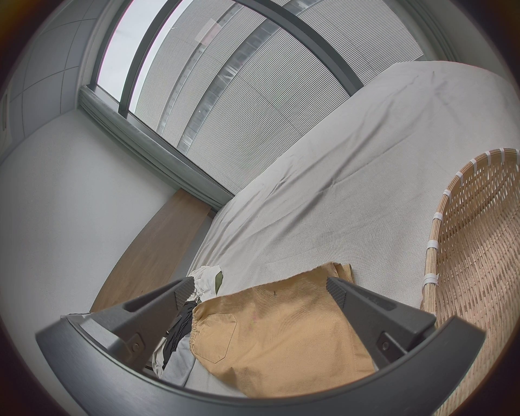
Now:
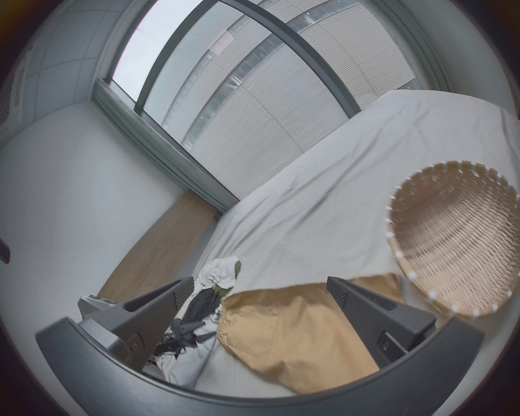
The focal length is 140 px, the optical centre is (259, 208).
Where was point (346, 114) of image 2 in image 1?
[347, 93]
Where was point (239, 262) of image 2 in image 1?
[221, 273]
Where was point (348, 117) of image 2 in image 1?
[350, 95]
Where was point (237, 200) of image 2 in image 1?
[231, 196]
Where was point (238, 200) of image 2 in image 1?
[233, 195]
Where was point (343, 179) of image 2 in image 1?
[347, 168]
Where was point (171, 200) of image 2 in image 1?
[162, 201]
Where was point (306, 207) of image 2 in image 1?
[297, 207]
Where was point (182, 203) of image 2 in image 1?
[173, 203]
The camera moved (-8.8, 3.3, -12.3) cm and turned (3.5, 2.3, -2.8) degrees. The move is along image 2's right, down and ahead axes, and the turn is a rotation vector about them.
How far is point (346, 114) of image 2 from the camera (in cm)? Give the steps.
Match in image 1: (347, 93)
Lens distortion: too large to triangulate
Depth by eye ≈ 89.3 cm
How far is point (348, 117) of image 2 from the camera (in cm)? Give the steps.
Match in image 1: (350, 95)
Lens distortion: too large to triangulate
Depth by eye ≈ 88.6 cm
